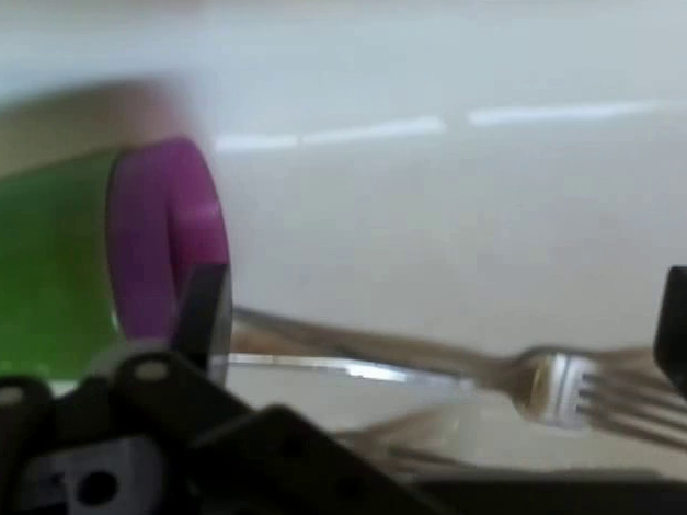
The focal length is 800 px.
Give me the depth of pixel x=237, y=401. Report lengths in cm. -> From the viewpoint of this photo, pixel x=237, y=401 is 10.7 centimeters away.
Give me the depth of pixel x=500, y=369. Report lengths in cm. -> From the viewpoint of this photo, pixel x=500, y=369 is 30.3 centimeters away.
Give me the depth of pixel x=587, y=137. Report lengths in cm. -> From the viewpoint of this photo, pixel x=587, y=137 is 29.1 centimeters away.
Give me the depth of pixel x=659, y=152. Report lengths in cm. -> From the viewpoint of this photo, pixel x=659, y=152 is 29.4 centimeters away.
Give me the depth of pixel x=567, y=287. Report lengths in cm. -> From the viewpoint of this photo, pixel x=567, y=287 is 30.0 centimeters away.
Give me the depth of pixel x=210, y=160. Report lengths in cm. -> From the viewpoint of this photo, pixel x=210, y=160 is 28.1 centimeters away.
